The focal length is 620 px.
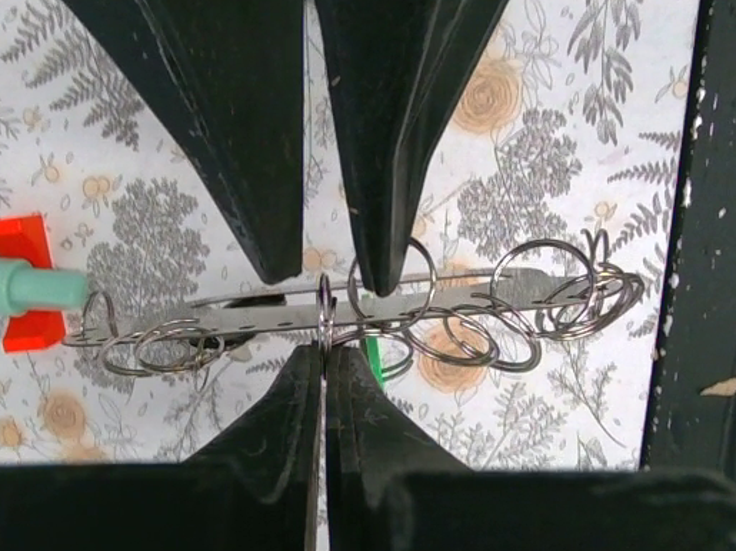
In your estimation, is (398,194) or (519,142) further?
(519,142)

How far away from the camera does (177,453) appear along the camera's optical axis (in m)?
0.370

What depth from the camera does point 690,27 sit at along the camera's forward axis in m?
0.326

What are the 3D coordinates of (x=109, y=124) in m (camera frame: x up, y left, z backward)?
(0.084, 0.145, -0.338)

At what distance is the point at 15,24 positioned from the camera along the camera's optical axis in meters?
0.330

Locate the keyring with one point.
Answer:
[326, 310]

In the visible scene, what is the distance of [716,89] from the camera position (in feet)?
1.082

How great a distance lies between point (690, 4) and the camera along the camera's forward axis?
32.4 cm

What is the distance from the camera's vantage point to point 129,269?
351 mm

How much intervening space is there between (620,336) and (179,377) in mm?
257

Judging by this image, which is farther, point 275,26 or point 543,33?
point 543,33

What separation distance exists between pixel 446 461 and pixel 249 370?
292 mm

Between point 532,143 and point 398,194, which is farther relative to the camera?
point 532,143

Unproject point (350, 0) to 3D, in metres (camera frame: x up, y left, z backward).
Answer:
(0.037, 0.002, -0.082)

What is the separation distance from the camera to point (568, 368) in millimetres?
357

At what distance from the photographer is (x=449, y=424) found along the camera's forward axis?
36.4 cm

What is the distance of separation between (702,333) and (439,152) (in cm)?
18.0

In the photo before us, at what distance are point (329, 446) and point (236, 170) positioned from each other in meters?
0.054
